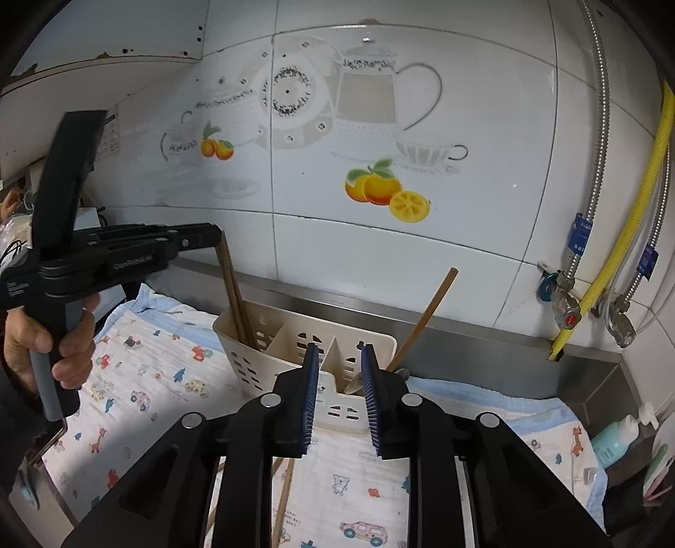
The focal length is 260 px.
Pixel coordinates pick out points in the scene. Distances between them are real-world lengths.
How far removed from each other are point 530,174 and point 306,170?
0.264 metres

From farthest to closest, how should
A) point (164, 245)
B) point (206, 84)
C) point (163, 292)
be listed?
1. point (163, 292)
2. point (206, 84)
3. point (164, 245)

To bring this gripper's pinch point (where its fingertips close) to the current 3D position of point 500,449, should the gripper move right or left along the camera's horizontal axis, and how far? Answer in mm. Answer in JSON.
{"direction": "right", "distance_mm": 43}

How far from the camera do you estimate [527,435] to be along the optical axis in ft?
0.890

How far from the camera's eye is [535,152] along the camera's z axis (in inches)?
7.48

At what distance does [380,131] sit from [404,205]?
0.090m

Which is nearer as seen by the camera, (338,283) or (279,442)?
(279,442)

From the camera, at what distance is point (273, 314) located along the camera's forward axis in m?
0.301

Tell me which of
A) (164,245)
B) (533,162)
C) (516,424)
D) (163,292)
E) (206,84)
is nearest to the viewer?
(164,245)

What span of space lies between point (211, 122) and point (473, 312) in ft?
1.496

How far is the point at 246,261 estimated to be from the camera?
15.72 inches

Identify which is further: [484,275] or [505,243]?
[484,275]

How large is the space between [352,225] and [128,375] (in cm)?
45.5

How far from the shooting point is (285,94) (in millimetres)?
241

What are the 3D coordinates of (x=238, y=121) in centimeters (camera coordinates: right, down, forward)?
(-13.0, -21.8, 27.4)

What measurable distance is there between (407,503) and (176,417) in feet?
1.100

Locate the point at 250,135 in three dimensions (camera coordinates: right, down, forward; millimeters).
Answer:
(-112, -196, 283)

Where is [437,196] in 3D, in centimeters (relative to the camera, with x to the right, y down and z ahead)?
(11.2, -10.0, 26.0)

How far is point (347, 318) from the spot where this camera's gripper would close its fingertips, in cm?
23.1

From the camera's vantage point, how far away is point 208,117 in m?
0.279

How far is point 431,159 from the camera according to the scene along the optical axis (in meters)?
0.240

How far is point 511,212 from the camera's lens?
0.778 feet

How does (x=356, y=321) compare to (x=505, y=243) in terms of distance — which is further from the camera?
(x=356, y=321)

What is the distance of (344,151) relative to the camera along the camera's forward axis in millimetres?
265

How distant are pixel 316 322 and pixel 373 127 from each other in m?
0.225

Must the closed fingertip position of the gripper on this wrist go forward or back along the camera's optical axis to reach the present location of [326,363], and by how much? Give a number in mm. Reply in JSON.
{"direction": "forward", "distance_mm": 155}

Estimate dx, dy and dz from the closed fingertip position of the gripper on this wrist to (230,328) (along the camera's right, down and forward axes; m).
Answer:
(-0.128, 0.013, 0.160)
